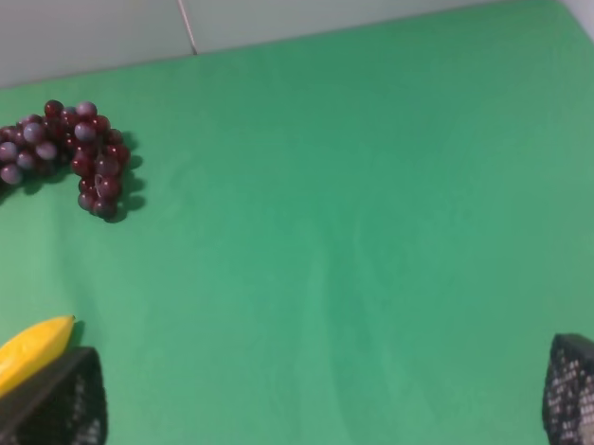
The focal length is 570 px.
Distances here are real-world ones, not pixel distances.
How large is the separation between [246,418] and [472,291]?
0.17 meters

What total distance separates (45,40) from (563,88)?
50.5 centimetres

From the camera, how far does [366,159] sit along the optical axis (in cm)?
49.5

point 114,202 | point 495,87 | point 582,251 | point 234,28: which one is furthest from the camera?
point 234,28

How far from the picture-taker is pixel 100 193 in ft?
1.55

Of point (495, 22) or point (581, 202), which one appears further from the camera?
point (495, 22)

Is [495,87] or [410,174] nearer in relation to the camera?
[410,174]

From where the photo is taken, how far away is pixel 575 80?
0.53 meters

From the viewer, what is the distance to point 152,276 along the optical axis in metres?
0.44

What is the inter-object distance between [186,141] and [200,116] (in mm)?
35

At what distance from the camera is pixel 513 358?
0.36 metres

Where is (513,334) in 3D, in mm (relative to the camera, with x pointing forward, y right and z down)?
(372, 140, 73)

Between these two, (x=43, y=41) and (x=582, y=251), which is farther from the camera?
(x=43, y=41)

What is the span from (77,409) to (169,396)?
11.24 inches

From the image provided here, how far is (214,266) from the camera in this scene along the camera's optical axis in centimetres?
43.8

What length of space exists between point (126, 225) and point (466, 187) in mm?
280

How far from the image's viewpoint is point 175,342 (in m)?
0.40

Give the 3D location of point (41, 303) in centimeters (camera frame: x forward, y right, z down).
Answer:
(43.4, -19.3, 6.1)

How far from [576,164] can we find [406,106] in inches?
6.08

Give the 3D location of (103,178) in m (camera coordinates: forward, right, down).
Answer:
(0.475, -0.160, -0.036)

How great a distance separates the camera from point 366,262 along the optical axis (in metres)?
0.42

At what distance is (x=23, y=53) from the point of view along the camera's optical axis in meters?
0.59

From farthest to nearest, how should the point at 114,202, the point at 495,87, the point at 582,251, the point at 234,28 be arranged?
the point at 234,28 → the point at 495,87 → the point at 114,202 → the point at 582,251
